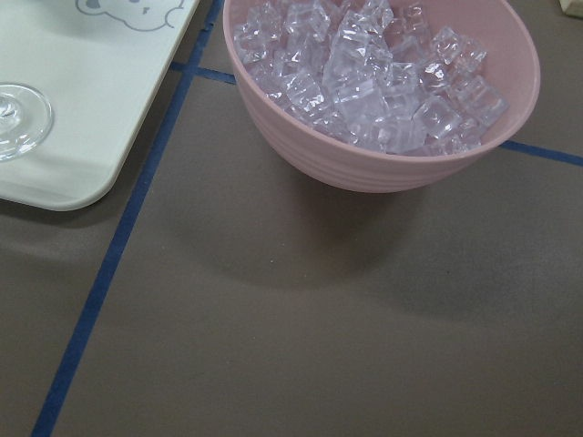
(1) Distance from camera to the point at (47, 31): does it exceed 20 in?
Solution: no
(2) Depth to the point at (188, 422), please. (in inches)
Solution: approximately 9.4 in
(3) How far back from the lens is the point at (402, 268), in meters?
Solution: approximately 0.299 m
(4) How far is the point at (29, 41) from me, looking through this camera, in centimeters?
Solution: approximately 34.5 cm
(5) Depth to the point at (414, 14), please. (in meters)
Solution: approximately 0.337 m
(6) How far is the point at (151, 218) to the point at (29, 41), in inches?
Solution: approximately 7.7 in
